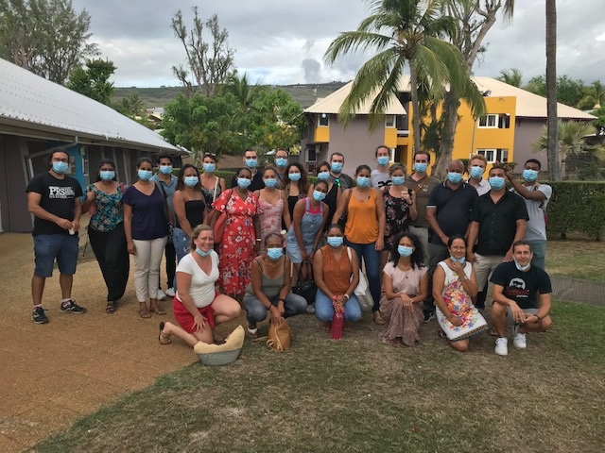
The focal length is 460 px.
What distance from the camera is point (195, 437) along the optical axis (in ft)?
9.28

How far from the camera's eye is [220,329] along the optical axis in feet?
16.0

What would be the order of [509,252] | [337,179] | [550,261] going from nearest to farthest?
1. [509,252]
2. [337,179]
3. [550,261]

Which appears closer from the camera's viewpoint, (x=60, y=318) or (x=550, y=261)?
(x=60, y=318)

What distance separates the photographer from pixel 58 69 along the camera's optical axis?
35719 millimetres

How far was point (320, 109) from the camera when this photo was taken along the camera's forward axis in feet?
88.5

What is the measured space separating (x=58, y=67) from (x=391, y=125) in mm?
26541

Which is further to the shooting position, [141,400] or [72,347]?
[72,347]

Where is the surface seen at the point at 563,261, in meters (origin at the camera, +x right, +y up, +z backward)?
(4.83, -0.65, -8.45)

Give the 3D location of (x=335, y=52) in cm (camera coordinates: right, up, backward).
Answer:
(96, 512, -1342)

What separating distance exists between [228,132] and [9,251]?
2197 cm

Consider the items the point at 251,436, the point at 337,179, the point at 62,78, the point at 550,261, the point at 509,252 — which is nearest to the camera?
the point at 251,436

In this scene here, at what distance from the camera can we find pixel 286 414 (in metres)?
3.11

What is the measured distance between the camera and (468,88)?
14.3m

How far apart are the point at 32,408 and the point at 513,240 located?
4.44 meters

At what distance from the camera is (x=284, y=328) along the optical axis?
4340 millimetres

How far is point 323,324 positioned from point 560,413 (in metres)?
2.35

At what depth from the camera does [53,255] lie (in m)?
4.86

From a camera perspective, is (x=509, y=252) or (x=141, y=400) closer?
(x=141, y=400)

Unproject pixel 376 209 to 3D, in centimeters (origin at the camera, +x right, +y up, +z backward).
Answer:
(81, 18, -498)

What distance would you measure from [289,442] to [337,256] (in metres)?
2.21

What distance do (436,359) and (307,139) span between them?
2825 centimetres

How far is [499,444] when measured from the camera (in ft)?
9.36
